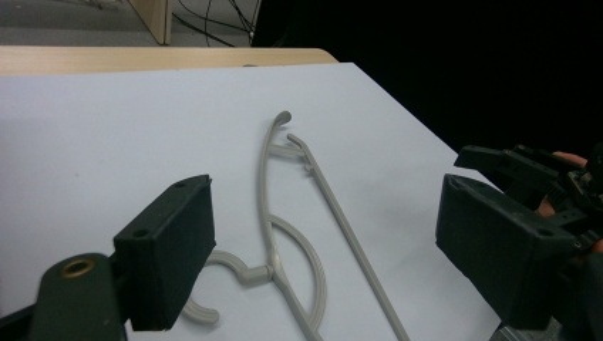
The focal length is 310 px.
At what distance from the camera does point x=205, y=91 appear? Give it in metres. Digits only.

0.434

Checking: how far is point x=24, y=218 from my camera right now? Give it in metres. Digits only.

0.239

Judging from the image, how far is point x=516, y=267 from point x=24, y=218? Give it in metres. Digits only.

0.315

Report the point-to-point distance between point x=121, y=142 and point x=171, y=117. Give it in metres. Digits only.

0.070

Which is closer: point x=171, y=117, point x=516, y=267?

point x=516, y=267

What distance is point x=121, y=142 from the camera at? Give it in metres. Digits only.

0.322

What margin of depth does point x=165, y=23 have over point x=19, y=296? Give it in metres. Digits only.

1.404

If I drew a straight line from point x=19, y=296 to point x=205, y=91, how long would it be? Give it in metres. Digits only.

0.306

